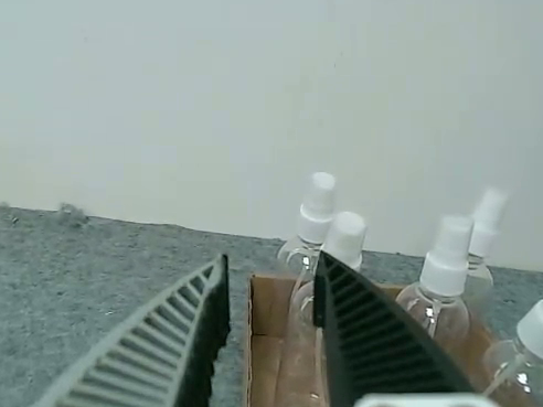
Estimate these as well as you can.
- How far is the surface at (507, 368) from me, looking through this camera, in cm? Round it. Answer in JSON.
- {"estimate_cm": 25}
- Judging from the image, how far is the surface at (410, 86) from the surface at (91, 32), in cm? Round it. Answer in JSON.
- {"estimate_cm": 29}
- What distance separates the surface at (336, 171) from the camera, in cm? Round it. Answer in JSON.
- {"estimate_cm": 50}
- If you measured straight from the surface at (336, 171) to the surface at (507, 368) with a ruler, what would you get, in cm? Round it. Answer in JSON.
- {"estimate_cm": 28}
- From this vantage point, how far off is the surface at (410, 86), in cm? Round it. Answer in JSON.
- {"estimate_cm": 46}
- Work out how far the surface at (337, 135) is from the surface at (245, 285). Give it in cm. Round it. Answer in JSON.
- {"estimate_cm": 17}
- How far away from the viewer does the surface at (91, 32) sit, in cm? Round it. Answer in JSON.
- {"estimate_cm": 45}
